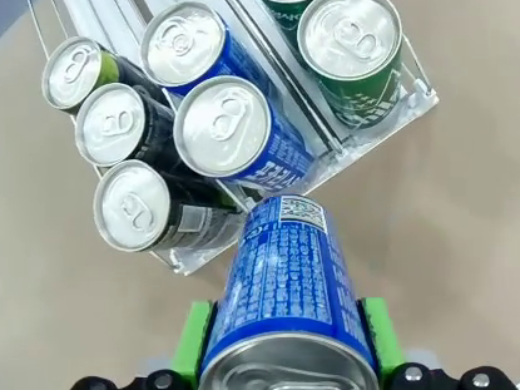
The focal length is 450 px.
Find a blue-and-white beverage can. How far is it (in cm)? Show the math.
Location: (286, 282)
Edges: (212, 329), (364, 329)
Size in pixels = 364 - 212 = 152 px
Real size ~ 4.5 cm
Distance = focal length * real size / size in pixels = 450 * 4.5 / 152 = 13.3 cm
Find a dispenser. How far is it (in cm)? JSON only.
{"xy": [420, 102], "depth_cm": 33.5}
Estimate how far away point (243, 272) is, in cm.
15.4
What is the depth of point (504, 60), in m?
0.331
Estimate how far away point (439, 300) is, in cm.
32.3
